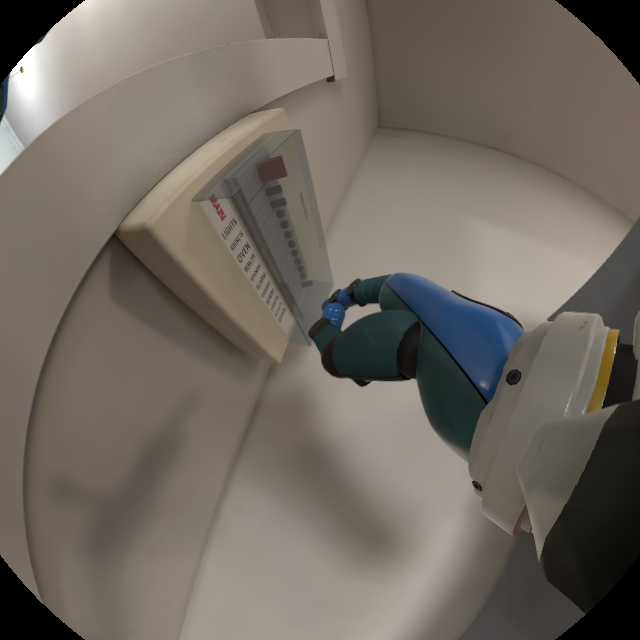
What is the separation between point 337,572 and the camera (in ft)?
0.97

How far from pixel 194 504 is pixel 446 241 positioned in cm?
90.3

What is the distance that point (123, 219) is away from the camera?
14.1 centimetres

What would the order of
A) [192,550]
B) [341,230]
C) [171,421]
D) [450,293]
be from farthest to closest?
1. [341,230]
2. [192,550]
3. [171,421]
4. [450,293]

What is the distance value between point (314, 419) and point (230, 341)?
0.24 metres

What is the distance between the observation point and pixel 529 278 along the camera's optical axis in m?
0.52

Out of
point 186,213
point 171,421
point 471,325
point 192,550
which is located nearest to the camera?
point 471,325

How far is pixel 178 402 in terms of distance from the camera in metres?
0.28

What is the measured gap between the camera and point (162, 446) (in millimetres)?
248

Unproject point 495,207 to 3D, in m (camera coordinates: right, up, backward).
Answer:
(0.667, 0.428, -0.667)

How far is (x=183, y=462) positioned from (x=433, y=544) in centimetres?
50.4

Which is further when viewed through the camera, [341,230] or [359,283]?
[341,230]

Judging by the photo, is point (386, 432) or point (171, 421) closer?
point (171, 421)

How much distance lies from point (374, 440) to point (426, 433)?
0.354 ft

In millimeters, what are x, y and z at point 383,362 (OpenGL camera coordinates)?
(24, -16, -87)

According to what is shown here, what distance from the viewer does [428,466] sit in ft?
1.25

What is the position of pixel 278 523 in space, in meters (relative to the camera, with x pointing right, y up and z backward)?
(-0.087, -0.425, -0.368)

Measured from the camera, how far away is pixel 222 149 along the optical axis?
0.545 feet

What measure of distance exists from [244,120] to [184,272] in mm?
209

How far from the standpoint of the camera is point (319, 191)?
22.41 inches

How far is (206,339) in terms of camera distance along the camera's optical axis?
316 mm

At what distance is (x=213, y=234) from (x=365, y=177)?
0.85m

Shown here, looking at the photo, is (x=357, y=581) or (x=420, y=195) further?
(x=420, y=195)
